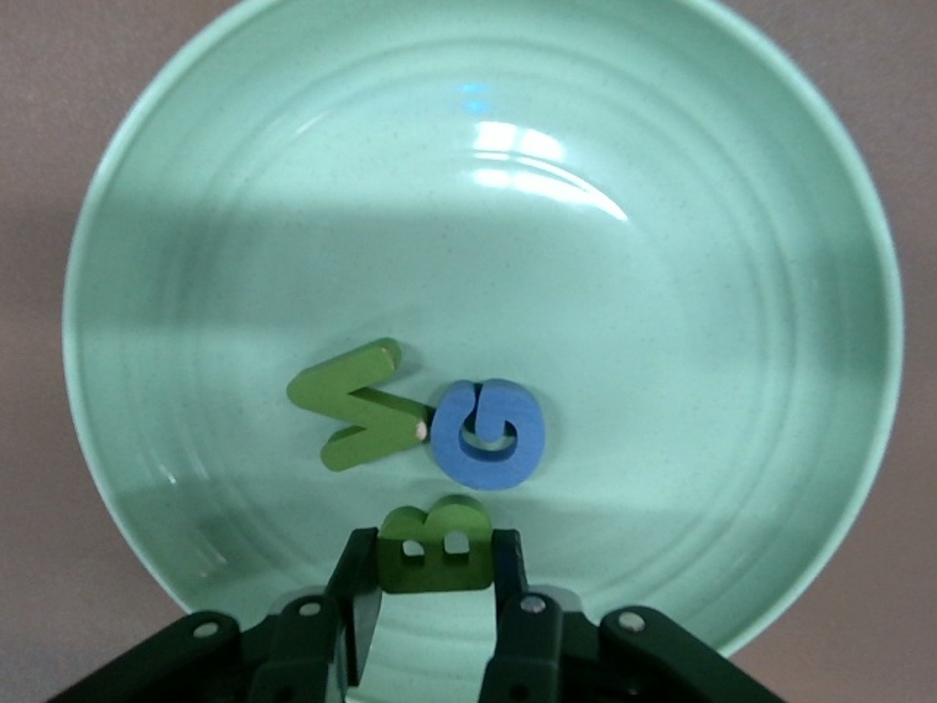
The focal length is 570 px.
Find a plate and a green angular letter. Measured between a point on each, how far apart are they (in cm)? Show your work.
Plate: at (659, 220), depth ≈ 14.2 cm
Green angular letter: at (357, 404), depth ≈ 15.3 cm
Offset in the image plane ≈ 9.1 cm
Depth offset = 15.3 - 14.2 = 1.1 cm
Total distance = √(offset in the image plane² + depth offset²) = √(9.1² + 1.1²) = 9.2 cm
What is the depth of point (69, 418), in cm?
16.7
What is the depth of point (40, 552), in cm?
18.2
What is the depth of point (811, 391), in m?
0.144
